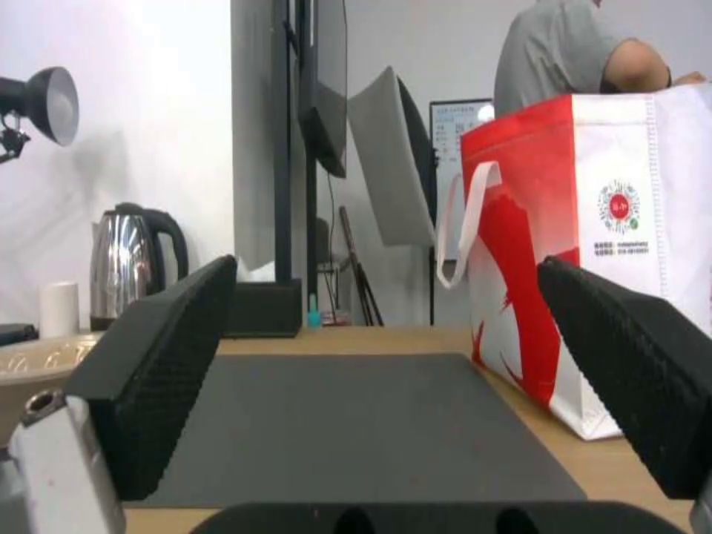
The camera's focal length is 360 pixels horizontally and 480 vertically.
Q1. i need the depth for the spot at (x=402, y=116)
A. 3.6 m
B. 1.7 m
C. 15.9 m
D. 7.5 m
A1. B.

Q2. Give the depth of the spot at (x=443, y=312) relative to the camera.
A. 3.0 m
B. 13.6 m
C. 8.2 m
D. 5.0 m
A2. A.

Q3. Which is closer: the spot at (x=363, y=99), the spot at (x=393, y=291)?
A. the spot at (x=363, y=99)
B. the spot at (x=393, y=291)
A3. A.

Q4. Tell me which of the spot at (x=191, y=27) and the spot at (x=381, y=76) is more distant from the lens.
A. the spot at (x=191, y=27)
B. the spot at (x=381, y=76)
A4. B.

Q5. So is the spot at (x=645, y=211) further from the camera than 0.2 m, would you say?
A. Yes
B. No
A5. A.

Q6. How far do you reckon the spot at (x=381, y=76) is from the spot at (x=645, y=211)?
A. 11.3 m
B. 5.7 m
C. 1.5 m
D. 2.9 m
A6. C.

